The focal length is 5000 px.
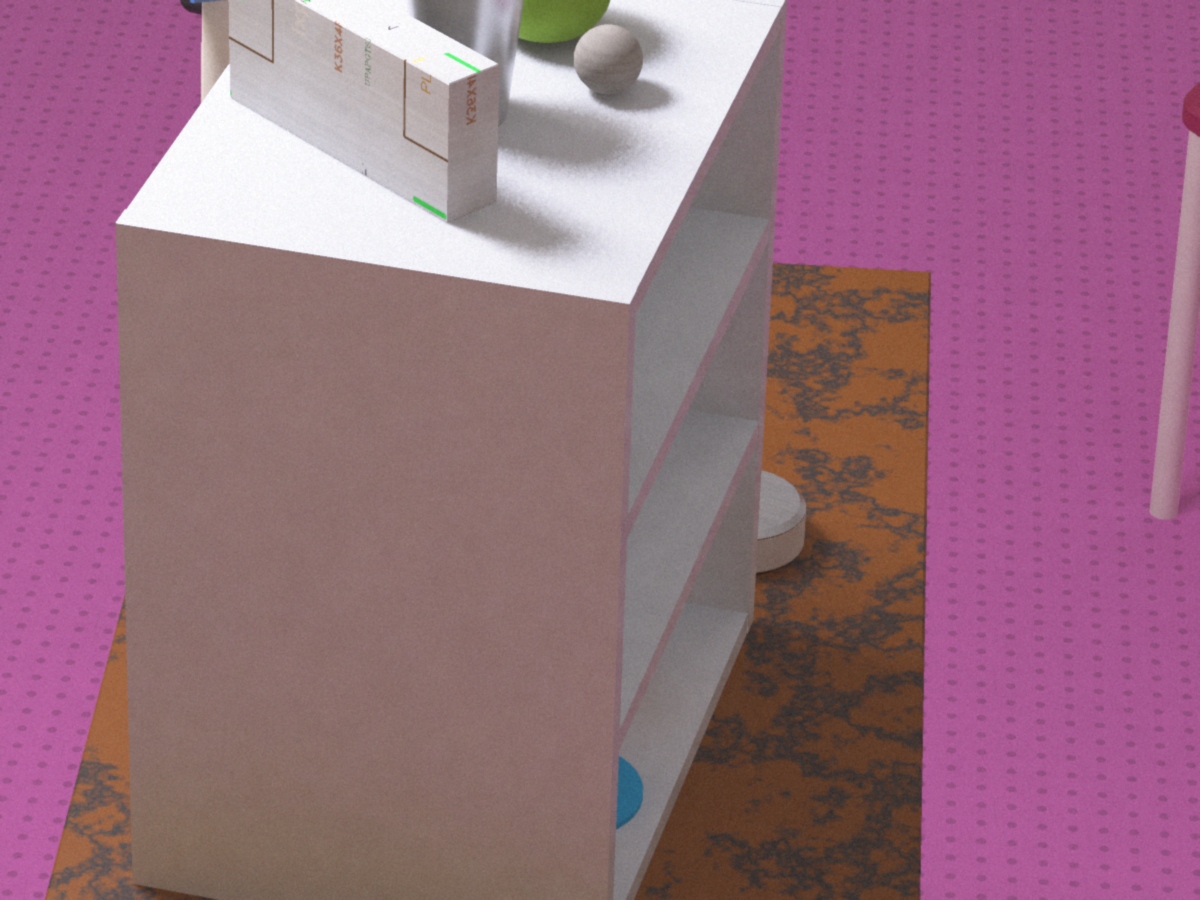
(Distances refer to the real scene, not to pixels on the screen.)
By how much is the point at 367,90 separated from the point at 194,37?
120.92 inches

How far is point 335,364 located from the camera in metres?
2.741

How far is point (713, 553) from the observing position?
125.47 inches

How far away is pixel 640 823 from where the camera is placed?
9.871ft

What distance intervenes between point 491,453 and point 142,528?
0.728 ft

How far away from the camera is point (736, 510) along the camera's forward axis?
3.166 m

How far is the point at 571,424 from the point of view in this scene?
272.1 cm

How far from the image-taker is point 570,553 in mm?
2766

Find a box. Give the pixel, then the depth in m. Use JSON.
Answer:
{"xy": [373, 95], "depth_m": 2.751}

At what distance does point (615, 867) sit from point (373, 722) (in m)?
0.199

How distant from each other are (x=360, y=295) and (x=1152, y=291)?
108.09 inches

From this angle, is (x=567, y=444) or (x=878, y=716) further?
(x=878, y=716)

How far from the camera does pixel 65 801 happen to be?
452.5 cm

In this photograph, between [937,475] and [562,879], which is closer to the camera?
[562,879]

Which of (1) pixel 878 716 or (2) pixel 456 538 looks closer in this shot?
(2) pixel 456 538

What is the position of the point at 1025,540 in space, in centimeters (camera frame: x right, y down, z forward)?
(42.0, 8.9, 493.9)

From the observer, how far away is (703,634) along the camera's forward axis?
318.2 centimetres

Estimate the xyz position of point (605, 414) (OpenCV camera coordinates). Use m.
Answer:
(0.003, -0.019, 2.712)
